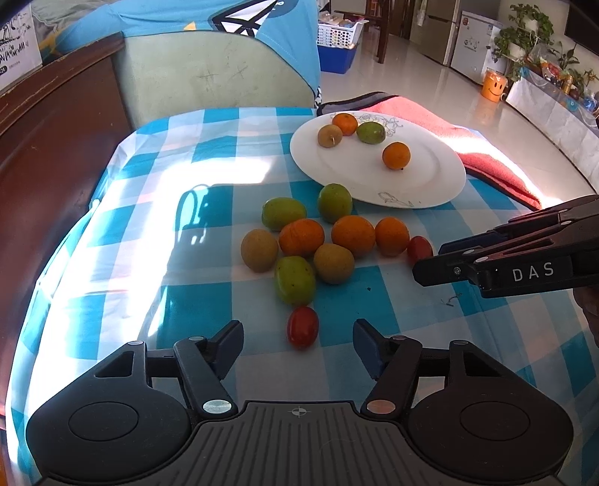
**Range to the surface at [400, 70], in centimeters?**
173 centimeters

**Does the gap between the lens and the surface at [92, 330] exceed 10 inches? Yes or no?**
No

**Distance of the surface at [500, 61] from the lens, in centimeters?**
154 centimeters

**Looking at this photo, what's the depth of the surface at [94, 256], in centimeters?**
21 centimeters

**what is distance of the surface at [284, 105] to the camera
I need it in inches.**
16 inches

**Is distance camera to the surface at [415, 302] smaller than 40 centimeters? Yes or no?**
Yes

